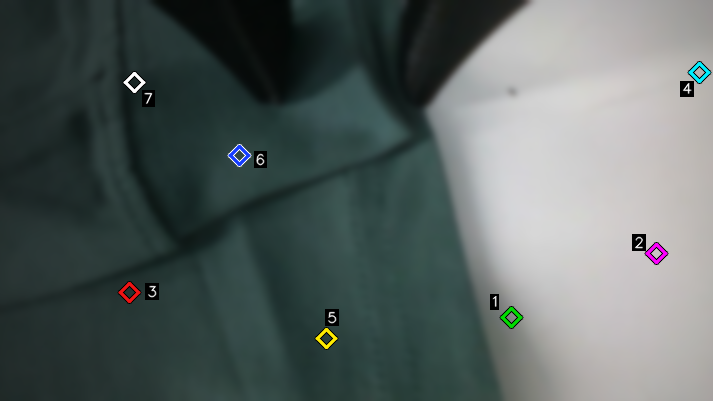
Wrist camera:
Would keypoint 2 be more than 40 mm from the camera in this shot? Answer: yes
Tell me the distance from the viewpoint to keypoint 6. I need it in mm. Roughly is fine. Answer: approximately 102 mm
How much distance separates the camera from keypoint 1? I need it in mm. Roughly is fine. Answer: approximately 103 mm
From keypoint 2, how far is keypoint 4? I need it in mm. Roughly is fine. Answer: approximately 46 mm
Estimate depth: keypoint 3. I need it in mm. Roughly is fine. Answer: approximately 102 mm
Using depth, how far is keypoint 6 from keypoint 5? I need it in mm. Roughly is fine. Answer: approximately 41 mm
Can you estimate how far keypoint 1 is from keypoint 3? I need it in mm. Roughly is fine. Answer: approximately 78 mm
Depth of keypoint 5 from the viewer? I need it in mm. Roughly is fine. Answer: approximately 99 mm
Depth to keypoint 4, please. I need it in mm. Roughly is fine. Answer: approximately 118 mm
